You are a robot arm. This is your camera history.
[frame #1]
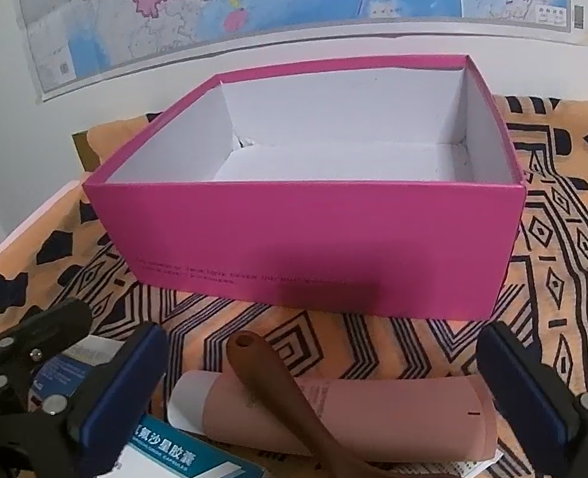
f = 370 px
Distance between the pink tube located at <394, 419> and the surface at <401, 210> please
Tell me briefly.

Around 4.0 inches.

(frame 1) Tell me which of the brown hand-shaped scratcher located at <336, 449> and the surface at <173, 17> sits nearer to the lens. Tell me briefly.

The brown hand-shaped scratcher located at <336, 449>, I think.

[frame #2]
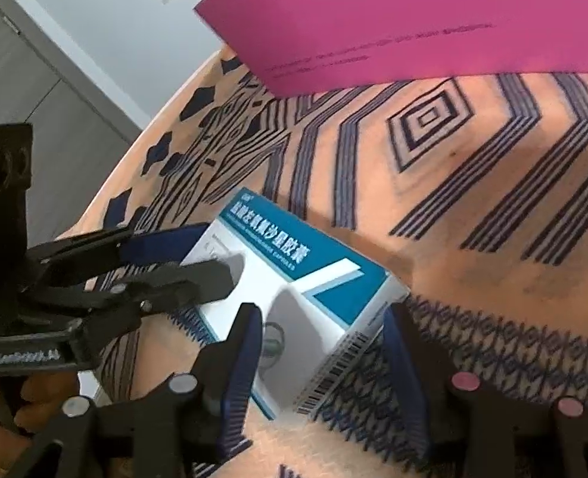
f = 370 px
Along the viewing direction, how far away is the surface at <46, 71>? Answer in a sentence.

Its depth is about 41.3 inches.

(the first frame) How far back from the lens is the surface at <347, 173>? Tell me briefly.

Maybe 14.5 inches.

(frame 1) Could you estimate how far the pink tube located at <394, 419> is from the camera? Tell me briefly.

6.1 inches, roughly.

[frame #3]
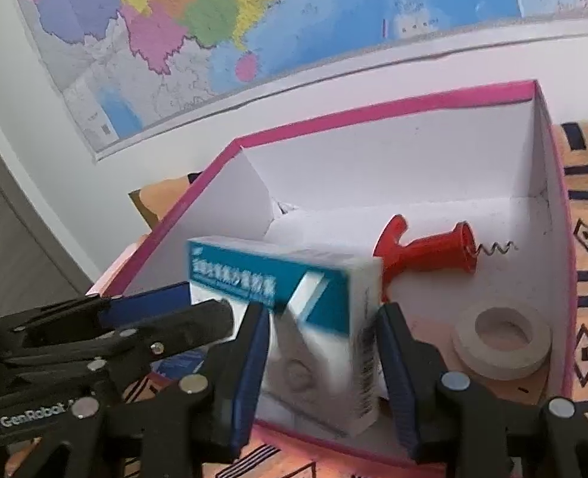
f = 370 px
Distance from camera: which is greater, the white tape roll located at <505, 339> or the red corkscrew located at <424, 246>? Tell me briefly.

Probably the red corkscrew.

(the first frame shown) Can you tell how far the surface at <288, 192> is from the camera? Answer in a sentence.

The camera is 7.2 inches from the surface at <288, 192>.

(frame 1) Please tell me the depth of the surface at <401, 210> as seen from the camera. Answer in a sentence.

I'd estimate 6.8 inches.

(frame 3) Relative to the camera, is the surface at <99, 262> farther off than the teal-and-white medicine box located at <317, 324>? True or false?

true

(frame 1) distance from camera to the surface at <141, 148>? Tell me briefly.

11.9 inches, roughly.

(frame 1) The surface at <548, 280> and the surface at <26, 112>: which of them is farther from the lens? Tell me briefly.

The surface at <26, 112>.

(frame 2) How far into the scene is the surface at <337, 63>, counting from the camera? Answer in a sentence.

It's about 8.6 inches away.

